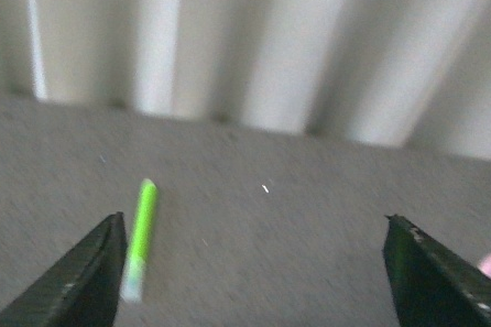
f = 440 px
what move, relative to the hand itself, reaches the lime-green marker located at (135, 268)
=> Left: 3.1 inches / down: 9.5 inches / forward: 8.6 inches.
